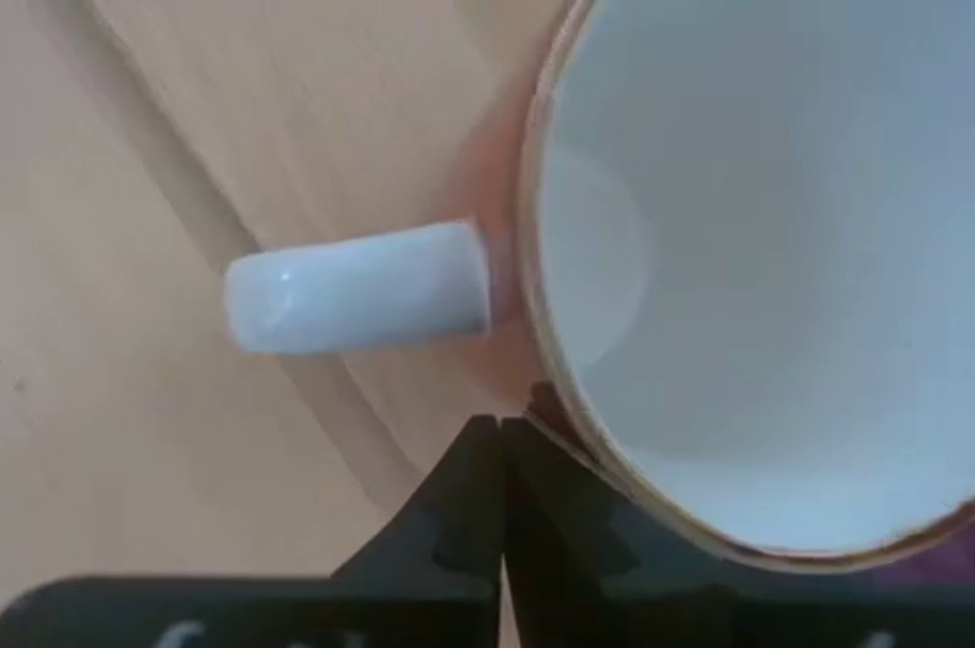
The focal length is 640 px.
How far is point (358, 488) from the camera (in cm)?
24.3
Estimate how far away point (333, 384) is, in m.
0.24
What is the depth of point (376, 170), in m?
0.19
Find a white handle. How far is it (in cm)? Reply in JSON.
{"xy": [362, 287], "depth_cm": 11.2}
